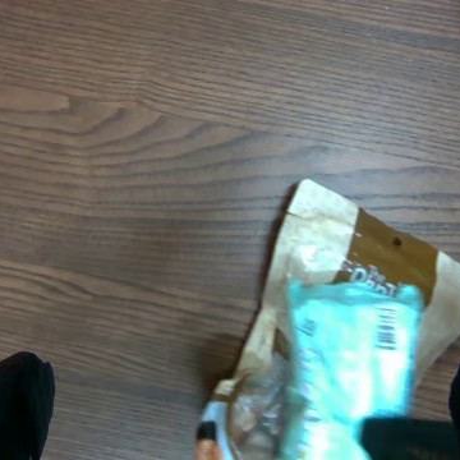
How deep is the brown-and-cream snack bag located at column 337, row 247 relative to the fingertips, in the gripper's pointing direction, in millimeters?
159 mm in the pointing direction.
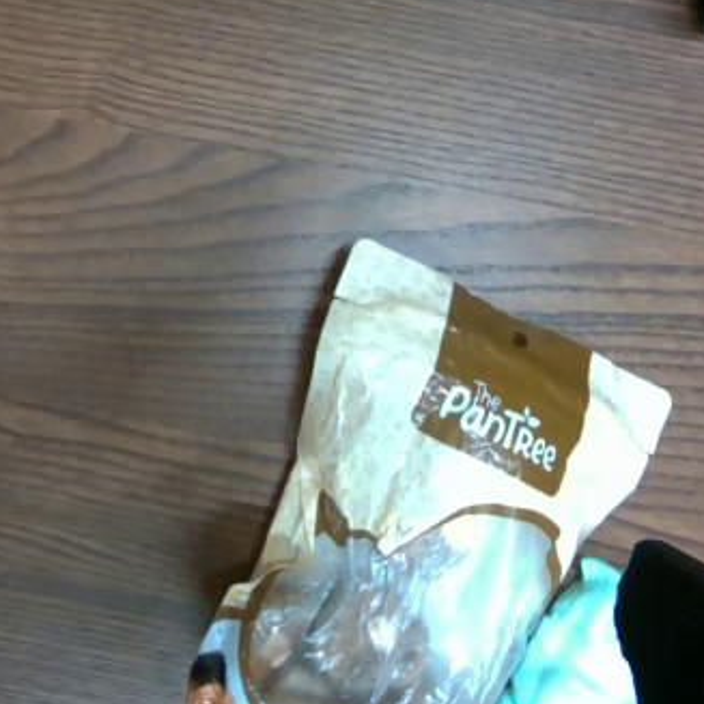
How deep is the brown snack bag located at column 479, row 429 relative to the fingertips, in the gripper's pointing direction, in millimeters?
146 mm in the pointing direction.
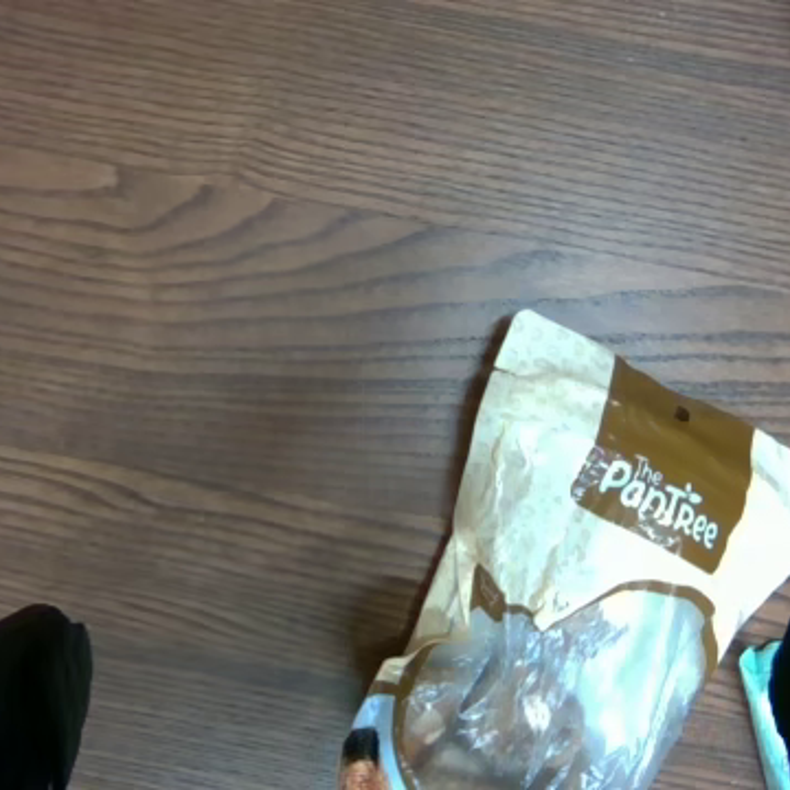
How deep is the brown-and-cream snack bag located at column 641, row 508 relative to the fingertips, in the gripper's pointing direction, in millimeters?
144 mm in the pointing direction.
